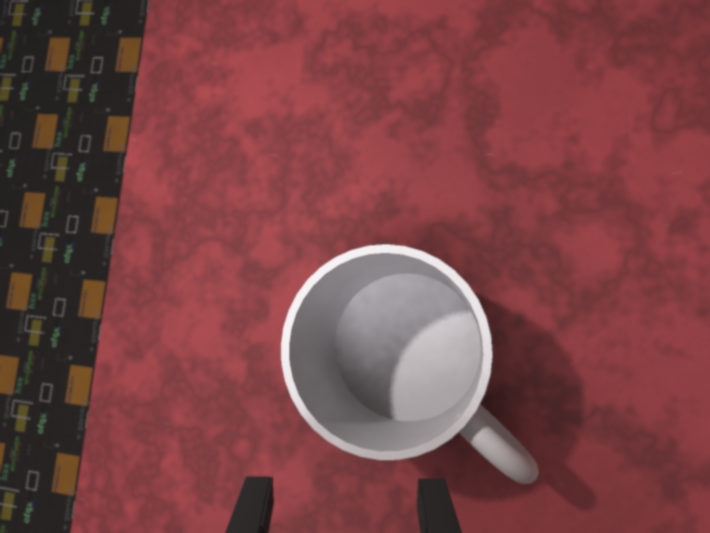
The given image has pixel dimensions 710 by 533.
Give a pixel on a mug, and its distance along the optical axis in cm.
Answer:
(394, 359), 29.0 cm

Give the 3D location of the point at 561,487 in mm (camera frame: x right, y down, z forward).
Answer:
(98, 104, 272)

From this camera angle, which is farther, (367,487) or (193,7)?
(193,7)

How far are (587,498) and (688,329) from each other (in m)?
0.092

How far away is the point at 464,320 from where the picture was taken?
0.285 m

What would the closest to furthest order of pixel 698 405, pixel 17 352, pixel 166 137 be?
pixel 698 405, pixel 166 137, pixel 17 352

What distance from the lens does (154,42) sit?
0.345 m

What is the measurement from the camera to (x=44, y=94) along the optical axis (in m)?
1.327

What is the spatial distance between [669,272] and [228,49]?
265 mm

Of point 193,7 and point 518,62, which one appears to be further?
point 193,7

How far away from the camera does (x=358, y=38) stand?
0.319m

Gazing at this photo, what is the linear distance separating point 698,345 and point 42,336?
1.301 meters

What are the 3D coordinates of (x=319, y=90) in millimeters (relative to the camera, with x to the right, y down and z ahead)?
(-20, -98, 320)

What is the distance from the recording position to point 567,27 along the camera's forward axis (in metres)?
0.296

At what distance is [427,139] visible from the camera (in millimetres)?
304

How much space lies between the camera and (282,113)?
323 millimetres

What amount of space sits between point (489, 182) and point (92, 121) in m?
1.229

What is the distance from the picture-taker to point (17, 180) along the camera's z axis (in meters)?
1.315
